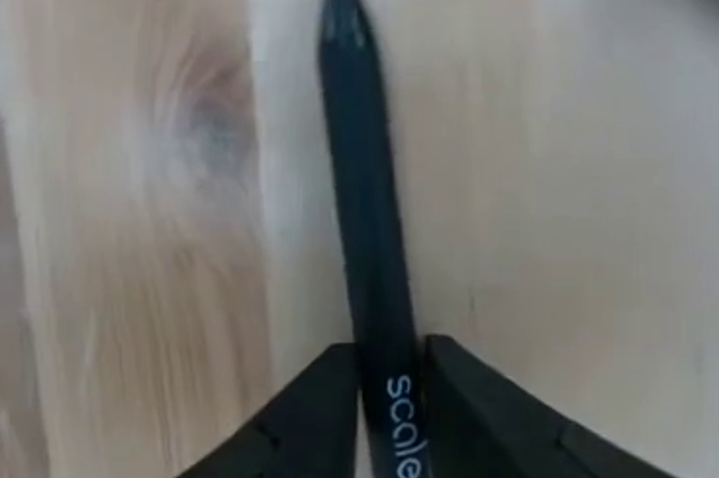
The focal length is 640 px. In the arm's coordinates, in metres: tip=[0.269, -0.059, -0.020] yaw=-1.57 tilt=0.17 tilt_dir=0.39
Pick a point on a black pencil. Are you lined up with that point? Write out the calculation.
Black pencil: at (367, 198)
Going straight down, the gripper lands at: (394, 373)
Gap right in the image ~ -0.004 m
Gap up in the image ~ 0.032 m
Image right, in the arm's axes = (cos(yaw), sin(yaw)) = (cos(-1.57), sin(-1.57)) = (0.001, -1.000)
Image up, in the arm's axes = (-sin(yaw), cos(yaw)) = (1.000, 0.001)
Move = gap right * image right + gap up * image up = -0.004 * (0.001, -1.000) + 0.032 * (1.000, 0.001) = (0.032, 0.004) m
Goal = tip + move = (0.269, -0.059) + (0.032, 0.004) = (0.301, -0.055) m
Distance to move = sqrt(0.032**2 + 0.004**2) = 0.032 m
Lined up (within 0.02 m)? 0.032 >= 0.02, so no
